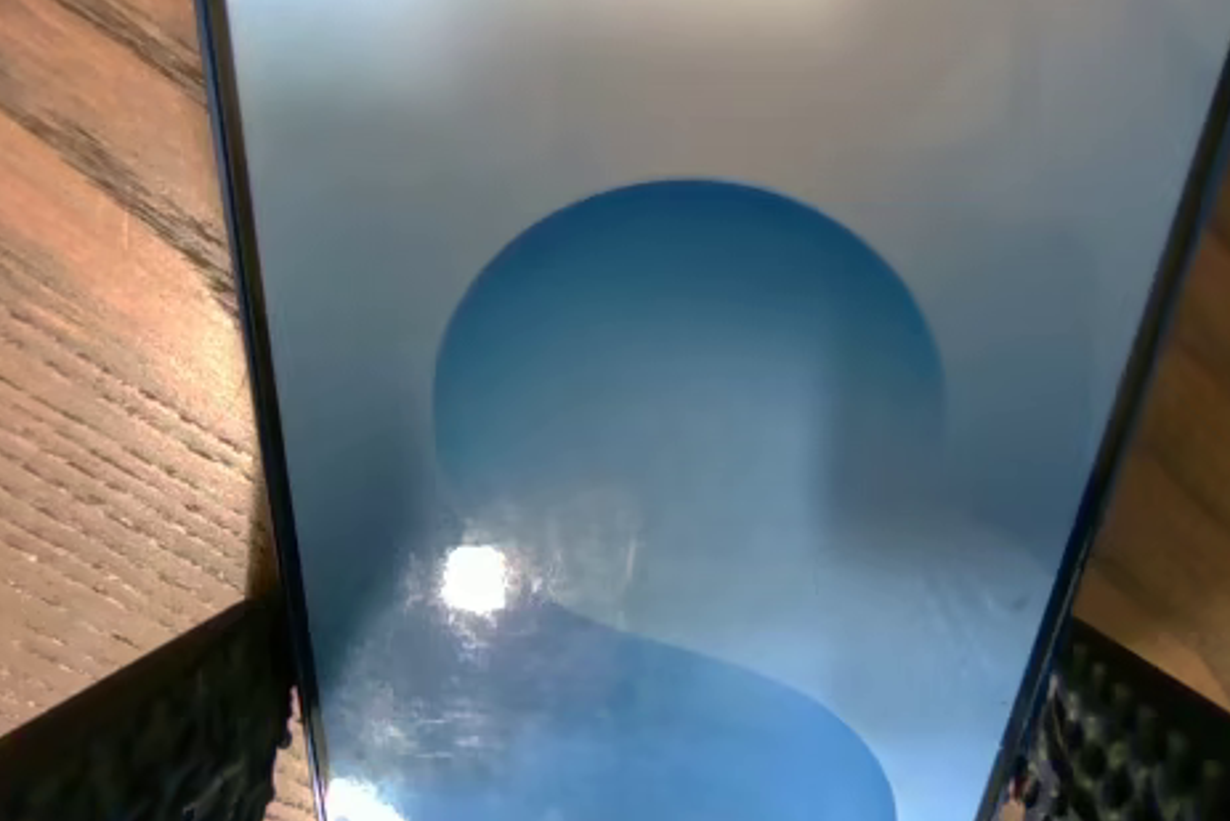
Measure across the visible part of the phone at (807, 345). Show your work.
Physical size ≈ 8.1 cm
Opposite edges: (248, 345), (1156, 345)
Apparent size = 1156 - 248 = 908 px
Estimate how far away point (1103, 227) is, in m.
0.070
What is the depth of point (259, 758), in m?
0.089
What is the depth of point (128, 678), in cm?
7.2
